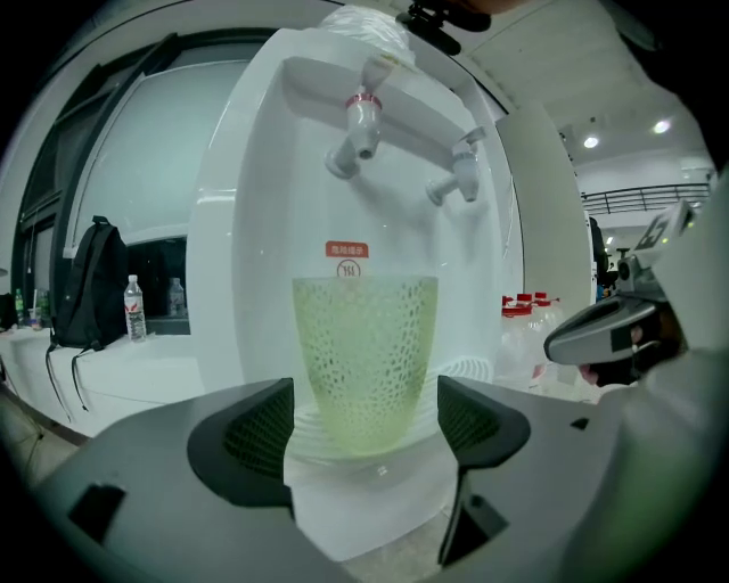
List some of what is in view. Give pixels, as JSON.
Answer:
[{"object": "green cup", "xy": [365, 353]}, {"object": "red-ringed tap", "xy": [361, 128]}]

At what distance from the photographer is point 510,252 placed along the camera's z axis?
3.011ft

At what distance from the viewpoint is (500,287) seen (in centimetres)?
18.9

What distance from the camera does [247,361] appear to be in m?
0.094

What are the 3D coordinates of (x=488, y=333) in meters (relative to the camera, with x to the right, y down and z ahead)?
(0.162, 0.054, 0.198)

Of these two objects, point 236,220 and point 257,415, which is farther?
point 236,220

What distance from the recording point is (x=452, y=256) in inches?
7.13

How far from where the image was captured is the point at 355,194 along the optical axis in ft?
0.420

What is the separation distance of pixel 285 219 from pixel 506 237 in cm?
133.2

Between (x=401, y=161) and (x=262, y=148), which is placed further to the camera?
(x=401, y=161)

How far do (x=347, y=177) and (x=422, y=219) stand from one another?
0.268 ft

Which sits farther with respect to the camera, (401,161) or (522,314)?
(522,314)

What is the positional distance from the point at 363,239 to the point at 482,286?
6.64 inches

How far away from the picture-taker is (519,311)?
0.347 m

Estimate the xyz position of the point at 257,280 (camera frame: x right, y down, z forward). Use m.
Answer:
(-0.067, -0.007, 0.097)

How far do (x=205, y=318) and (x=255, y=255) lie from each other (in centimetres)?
4.9

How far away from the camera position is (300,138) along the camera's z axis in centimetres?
10.1

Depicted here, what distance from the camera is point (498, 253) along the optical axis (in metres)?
0.185
